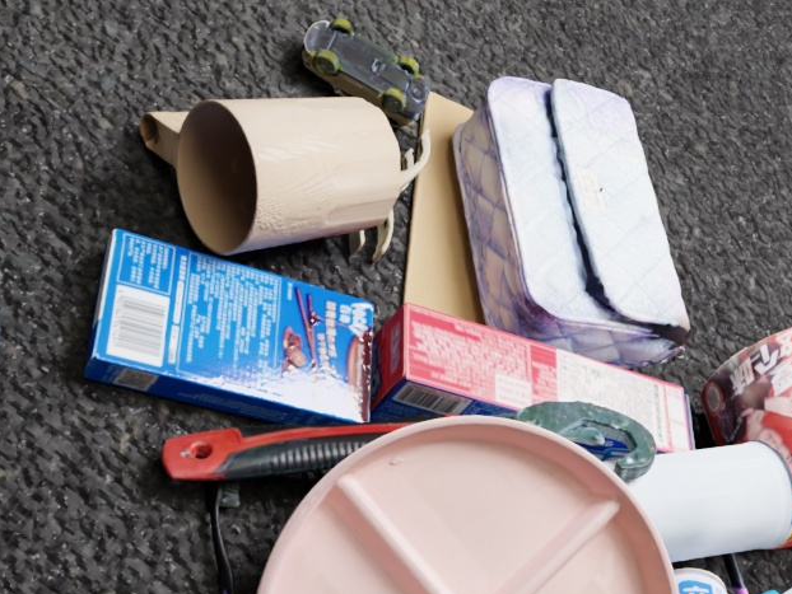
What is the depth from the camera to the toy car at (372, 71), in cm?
78.0
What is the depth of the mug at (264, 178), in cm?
68.5
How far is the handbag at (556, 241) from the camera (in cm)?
77.5
